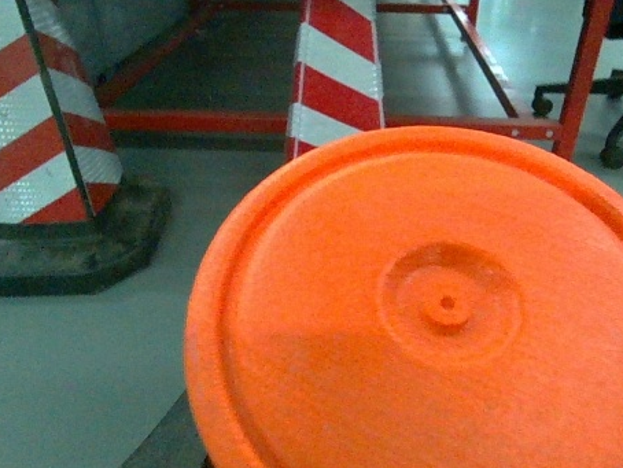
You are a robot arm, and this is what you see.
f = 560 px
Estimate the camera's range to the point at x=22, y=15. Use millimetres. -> I'd estimate 863 mm.
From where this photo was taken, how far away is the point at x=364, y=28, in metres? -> It's about 0.894 m away.
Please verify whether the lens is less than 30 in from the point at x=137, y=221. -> Nope.
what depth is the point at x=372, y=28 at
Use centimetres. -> Its depth is about 89.7 cm.
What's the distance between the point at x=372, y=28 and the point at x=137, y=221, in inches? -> Roughly 22.8 in in a straight line.
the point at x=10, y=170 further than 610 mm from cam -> Yep.
